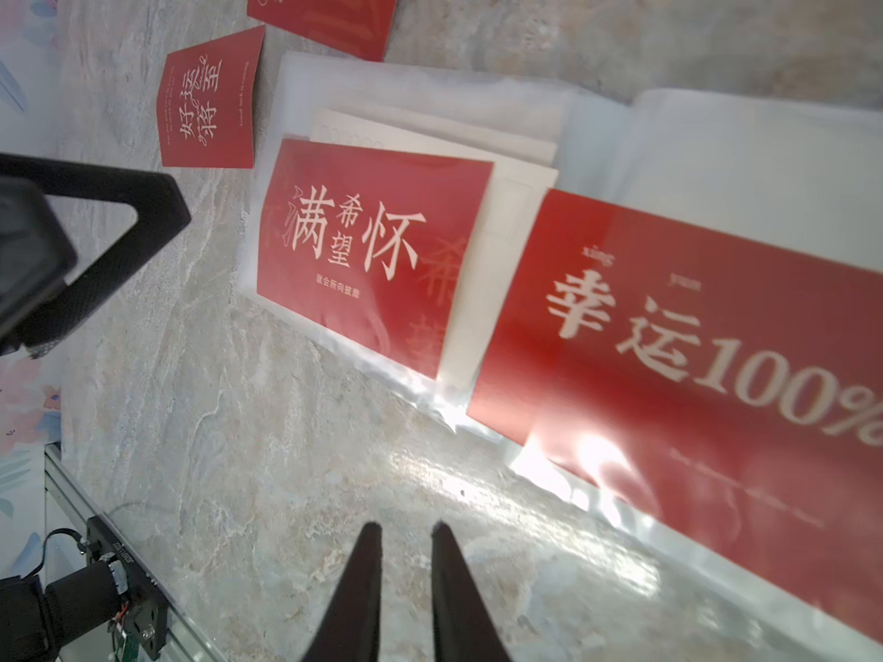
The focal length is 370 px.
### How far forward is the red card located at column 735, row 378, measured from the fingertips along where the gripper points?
Approximately 1.7 inches.

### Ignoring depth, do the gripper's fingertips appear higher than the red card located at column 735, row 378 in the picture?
No.

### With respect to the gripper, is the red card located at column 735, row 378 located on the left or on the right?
Right.

